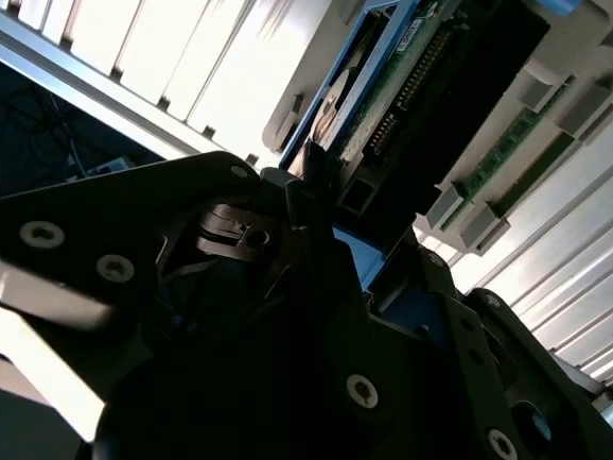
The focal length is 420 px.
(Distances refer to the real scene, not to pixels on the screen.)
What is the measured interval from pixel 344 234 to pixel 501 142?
235mm

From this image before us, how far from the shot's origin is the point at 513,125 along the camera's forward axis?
0.983ft

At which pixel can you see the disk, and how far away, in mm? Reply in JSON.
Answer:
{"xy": [434, 84], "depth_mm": 108}

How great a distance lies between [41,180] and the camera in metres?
1.257

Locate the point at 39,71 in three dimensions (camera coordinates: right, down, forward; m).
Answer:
(-0.200, -0.118, 0.307)

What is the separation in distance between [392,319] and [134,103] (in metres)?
0.282

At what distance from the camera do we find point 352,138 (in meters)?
0.133

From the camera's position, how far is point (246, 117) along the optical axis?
0.321 m

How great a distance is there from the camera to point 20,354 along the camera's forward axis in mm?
71

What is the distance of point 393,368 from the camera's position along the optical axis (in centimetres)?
8.3

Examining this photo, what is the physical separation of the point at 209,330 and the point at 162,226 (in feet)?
0.090

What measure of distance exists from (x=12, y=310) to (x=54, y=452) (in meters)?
2.123

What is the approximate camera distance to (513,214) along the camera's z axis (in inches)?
13.81

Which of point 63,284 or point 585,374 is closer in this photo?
point 63,284

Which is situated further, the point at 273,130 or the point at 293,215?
the point at 273,130

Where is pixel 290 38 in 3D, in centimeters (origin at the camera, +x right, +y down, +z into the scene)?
(-1.1, -13.4, 28.9)

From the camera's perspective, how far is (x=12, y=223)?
0.225ft

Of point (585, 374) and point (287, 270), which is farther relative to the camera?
point (585, 374)
